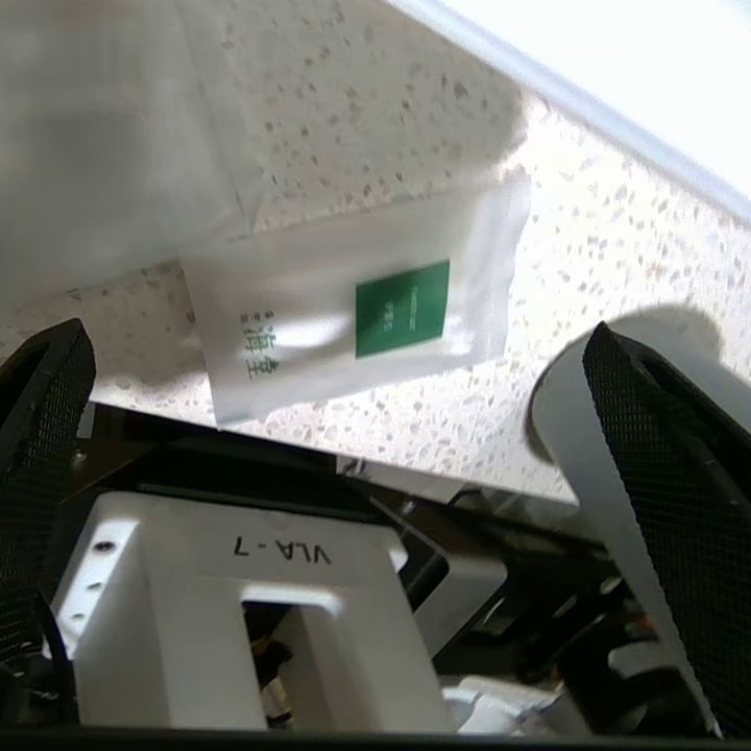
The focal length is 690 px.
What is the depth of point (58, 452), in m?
0.10
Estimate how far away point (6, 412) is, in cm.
9.6
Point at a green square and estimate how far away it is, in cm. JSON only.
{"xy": [403, 298], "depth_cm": 19.4}
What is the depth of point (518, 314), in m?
0.22
